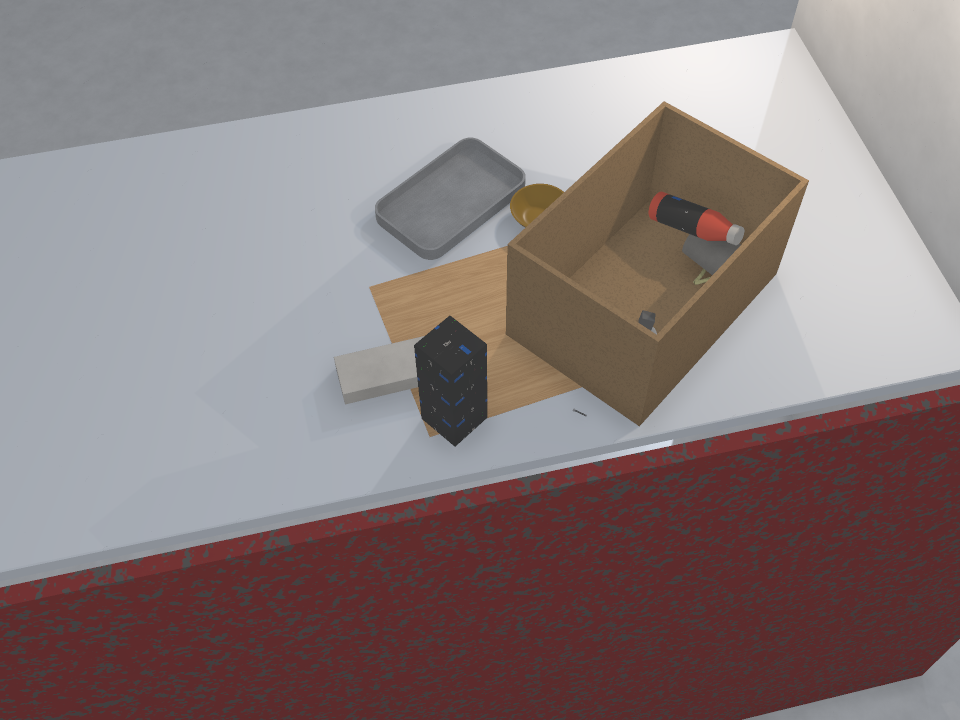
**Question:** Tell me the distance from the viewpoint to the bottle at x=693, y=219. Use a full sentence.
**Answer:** Along the camera's viewing axis, the bottle at x=693, y=219 is 1.70 meters out.

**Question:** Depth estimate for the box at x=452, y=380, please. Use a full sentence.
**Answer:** In this image, the depth of the box at x=452, y=380 is roughly 1.45 meters.

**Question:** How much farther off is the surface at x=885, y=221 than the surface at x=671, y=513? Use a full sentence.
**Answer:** In this image, the surface at x=885, y=221 is behind the surface at x=671, y=513 by roughly 0.63 meters.

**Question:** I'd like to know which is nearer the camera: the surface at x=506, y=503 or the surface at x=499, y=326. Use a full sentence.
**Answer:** Out of the surface at x=506, y=503 and the surface at x=499, y=326, closest to the camera is the surface at x=506, y=503.

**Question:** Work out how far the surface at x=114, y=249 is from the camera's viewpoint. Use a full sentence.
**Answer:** The scene depth at the surface at x=114, y=249 is 1.82 meters.

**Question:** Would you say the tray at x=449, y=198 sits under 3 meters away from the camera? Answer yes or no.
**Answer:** yes

